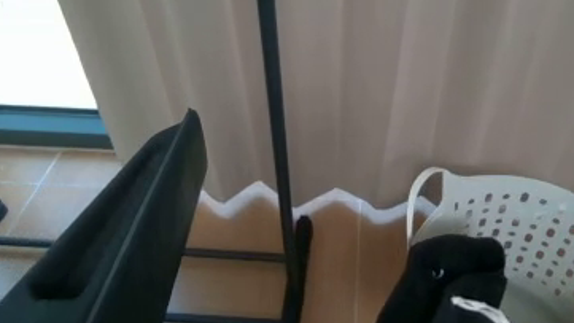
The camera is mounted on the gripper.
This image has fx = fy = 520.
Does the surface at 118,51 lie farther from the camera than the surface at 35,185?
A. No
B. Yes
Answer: A
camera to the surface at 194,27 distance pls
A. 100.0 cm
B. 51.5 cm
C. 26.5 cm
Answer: A
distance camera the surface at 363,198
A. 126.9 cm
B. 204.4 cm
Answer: A
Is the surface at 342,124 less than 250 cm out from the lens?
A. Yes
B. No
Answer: A
